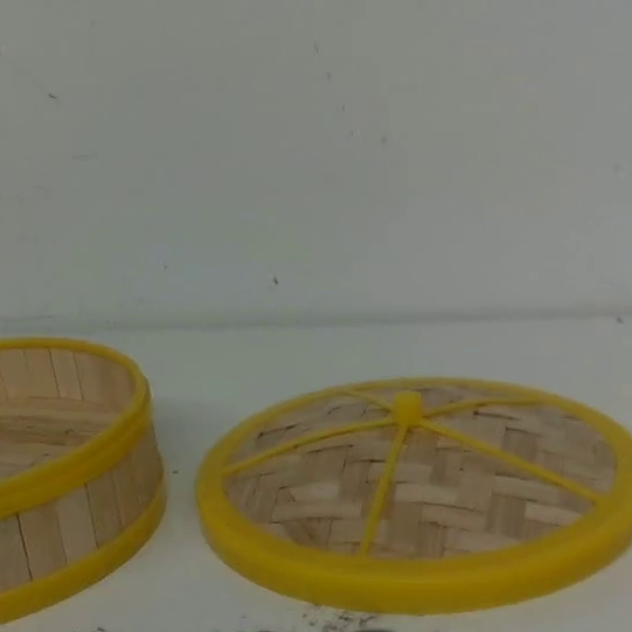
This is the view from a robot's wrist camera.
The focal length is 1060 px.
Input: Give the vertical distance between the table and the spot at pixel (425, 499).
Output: 27 mm
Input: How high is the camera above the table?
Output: 263 mm
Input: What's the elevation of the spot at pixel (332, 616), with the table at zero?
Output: 0 mm
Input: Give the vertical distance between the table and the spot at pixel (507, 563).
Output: 17 mm
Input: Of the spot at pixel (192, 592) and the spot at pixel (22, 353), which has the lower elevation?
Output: The spot at pixel (192, 592)
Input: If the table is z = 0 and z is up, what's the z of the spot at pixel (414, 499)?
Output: 27 mm
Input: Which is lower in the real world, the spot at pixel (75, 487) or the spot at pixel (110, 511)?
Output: The spot at pixel (110, 511)
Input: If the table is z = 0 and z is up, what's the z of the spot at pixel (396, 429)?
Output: 39 mm
